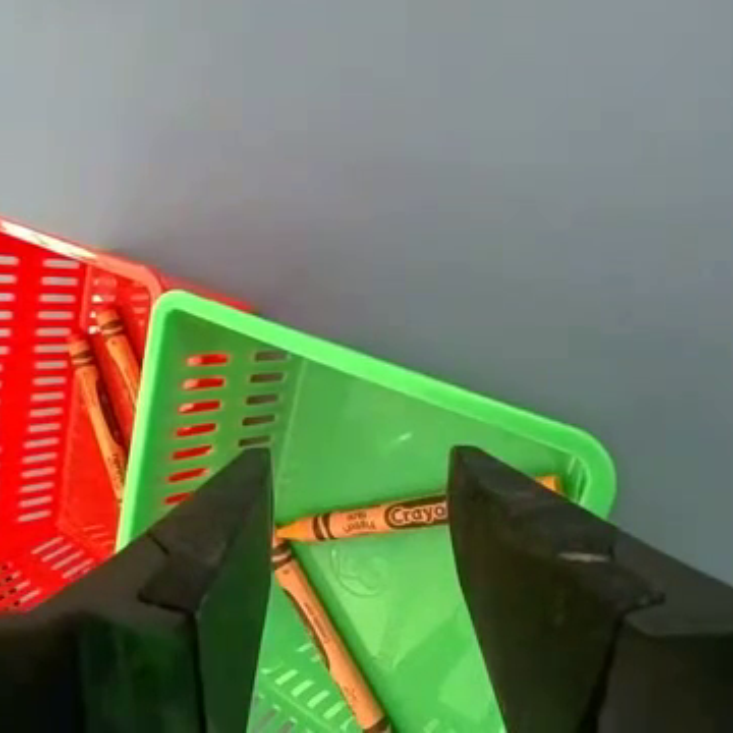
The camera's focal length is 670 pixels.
(1) Printing this photo line by line beginning at the top, would the orange-red crayon at x=78, y=347 start printing earlier than the orange crayon at x=341, y=668?
Solution: Yes
(2) Reading the objects left to right like words in a sentence, does the orange crayon at x=341, y=668 come before or after the orange-red crayon at x=78, y=347?
Solution: After
(3) If the orange-red crayon at x=78, y=347 and the orange crayon at x=341, y=668 were swept leftward together in the camera's view, which of the orange crayon at x=341, y=668 or the orange-red crayon at x=78, y=347 would be at the back, liable to be bumped from behind?
Solution: The orange crayon
